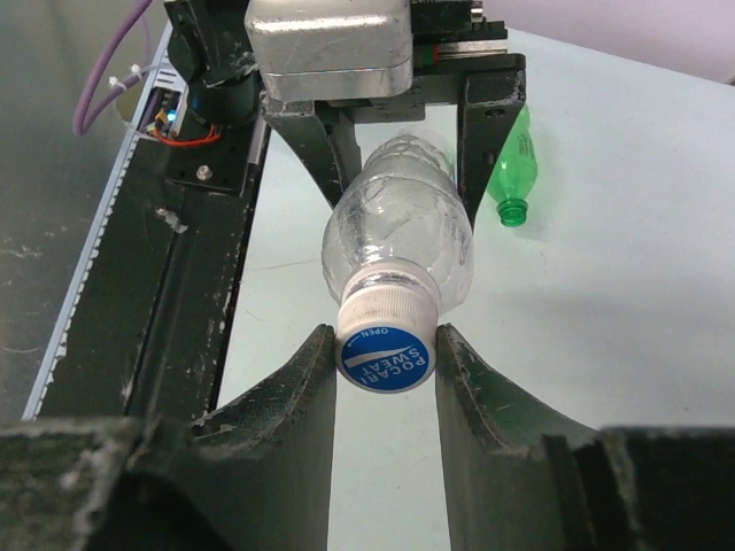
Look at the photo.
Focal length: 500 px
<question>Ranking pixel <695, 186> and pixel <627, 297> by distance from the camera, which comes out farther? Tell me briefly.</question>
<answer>Farther: pixel <695, 186></answer>
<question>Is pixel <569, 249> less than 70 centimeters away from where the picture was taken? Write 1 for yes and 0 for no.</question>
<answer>1</answer>
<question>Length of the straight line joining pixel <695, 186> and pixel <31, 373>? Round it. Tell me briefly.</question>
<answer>About 76 centimeters.</answer>
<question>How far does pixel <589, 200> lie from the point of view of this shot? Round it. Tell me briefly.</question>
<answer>Looks like 58 centimeters.</answer>
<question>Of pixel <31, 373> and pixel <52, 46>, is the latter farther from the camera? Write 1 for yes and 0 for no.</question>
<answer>1</answer>
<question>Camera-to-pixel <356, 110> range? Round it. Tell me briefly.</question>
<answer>Maybe 23 centimeters.</answer>
